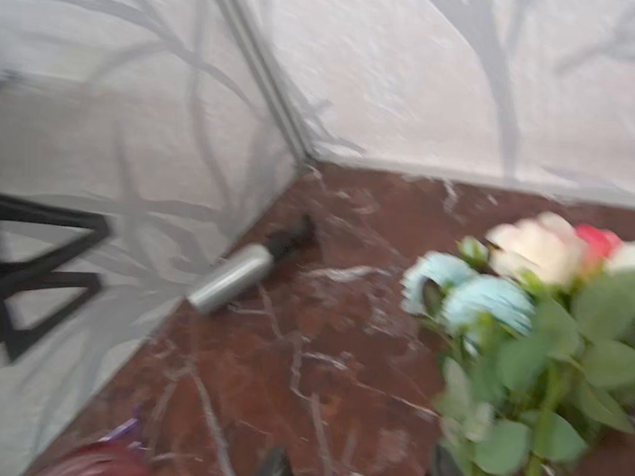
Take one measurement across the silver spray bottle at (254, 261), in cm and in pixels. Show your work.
Real span ≈ 19.0 cm
Edge pixels: (192, 305), (312, 221)
Span in the image = √((312 − 192)² + (305 − 221)²) = 146 px
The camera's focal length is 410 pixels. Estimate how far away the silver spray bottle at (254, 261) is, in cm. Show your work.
Distance = focal length × real span / span in the image = 410 × 19.0 / 146 = 53.4 cm
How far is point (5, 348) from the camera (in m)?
0.283
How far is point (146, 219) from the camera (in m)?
0.608
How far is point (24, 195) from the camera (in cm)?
49.4
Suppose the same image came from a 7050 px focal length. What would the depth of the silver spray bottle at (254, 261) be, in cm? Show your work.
Distance = focal length × real span / span in the image = 7050 × 19.0 / 146 = 917.5 cm
